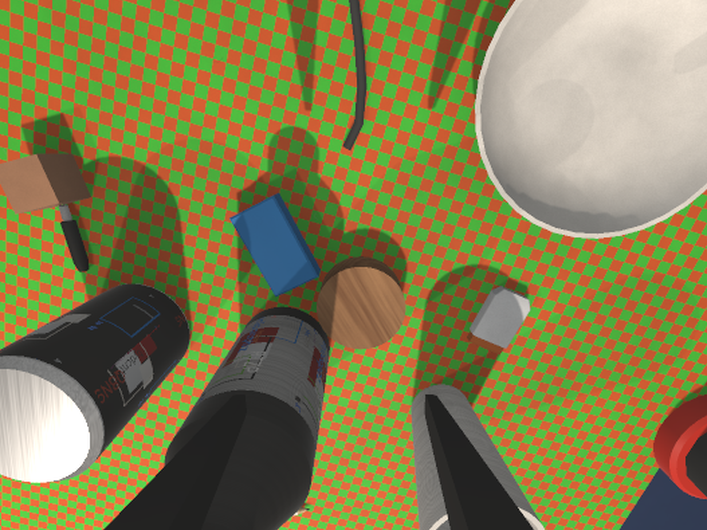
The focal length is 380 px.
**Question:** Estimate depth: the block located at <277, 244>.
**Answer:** 24.9 cm from the camera.

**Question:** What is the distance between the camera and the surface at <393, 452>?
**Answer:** The depth is 32.0 cm.

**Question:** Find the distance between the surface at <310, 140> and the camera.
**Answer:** The depth is 24.9 cm.

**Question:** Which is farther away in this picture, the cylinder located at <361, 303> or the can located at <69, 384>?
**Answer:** It would be the cylinder.

